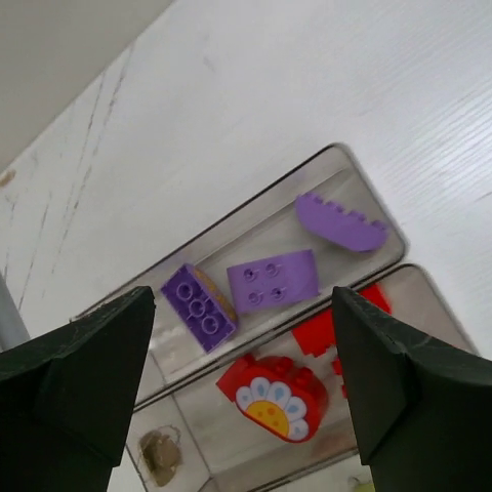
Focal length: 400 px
Should a centred tool travel away from or towards the right side of the frame to grab the organizer box at (338, 151)? Answer: towards
What sign is the organizer box at (338, 151)'s horizontal offset from centre if rightward counts as positive, positive or negative? Answer: positive
